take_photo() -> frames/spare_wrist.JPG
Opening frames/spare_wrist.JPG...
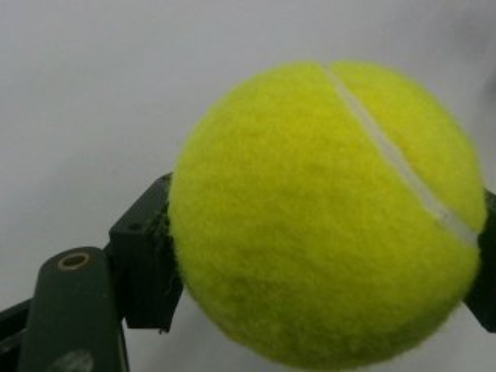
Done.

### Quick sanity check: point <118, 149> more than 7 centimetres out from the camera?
yes

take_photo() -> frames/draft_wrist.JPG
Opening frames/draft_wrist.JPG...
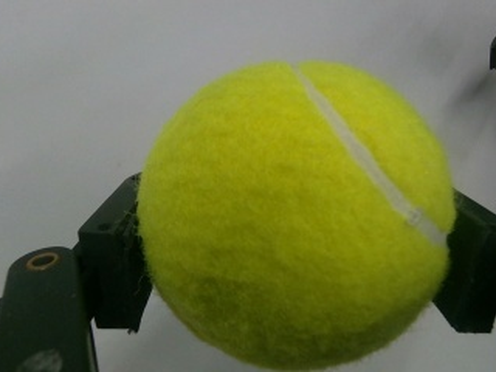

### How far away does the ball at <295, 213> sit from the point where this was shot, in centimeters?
5.7

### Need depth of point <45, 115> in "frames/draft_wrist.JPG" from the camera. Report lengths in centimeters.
17.7

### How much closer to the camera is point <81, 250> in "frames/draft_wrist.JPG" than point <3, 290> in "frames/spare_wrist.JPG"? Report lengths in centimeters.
6.9

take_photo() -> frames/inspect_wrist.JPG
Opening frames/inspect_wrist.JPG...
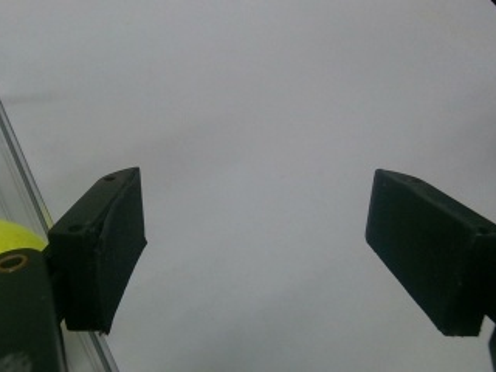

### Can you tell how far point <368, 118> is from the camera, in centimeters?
30.1

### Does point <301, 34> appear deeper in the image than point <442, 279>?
yes

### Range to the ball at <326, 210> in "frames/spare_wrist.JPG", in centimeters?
5.6

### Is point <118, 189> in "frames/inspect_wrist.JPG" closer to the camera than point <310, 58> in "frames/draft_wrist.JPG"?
yes

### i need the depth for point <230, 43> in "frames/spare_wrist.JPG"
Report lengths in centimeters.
20.2

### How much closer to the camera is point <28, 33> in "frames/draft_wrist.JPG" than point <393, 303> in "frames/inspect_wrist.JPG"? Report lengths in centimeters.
4.9

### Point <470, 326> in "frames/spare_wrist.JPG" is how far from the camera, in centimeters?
16.3

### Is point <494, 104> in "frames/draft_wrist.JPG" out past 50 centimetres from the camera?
no

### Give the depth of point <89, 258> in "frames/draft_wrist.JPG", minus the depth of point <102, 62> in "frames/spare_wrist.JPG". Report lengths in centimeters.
-11.2

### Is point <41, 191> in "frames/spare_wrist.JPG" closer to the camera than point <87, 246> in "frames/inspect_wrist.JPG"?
no

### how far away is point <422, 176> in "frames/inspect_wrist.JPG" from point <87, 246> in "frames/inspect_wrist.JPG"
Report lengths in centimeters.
29.5

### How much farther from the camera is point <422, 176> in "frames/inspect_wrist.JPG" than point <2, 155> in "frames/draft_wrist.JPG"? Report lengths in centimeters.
13.3

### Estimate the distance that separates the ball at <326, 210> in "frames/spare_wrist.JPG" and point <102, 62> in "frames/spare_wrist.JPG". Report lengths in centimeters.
17.1

